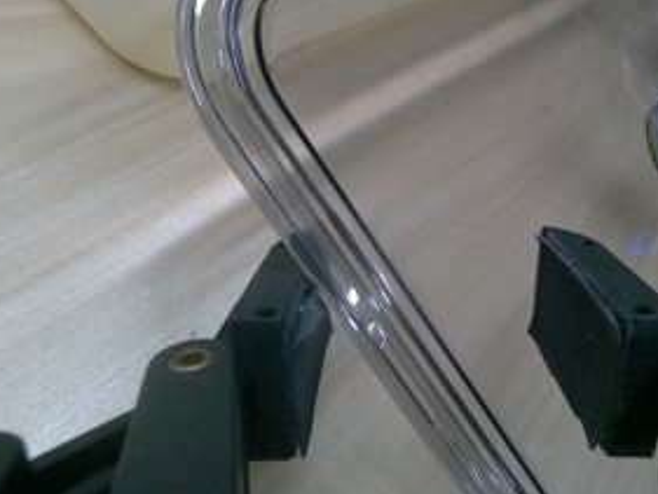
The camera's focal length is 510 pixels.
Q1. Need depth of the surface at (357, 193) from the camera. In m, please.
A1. 0.159 m.

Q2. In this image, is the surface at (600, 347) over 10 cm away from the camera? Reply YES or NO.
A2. NO

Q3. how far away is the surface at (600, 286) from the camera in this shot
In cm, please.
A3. It's 7.5 cm away.

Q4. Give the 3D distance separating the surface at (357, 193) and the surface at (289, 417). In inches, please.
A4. About 3.7 in, straight-line.

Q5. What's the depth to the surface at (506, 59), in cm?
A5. Maybe 22.4 cm.

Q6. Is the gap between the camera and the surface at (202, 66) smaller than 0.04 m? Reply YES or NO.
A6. NO

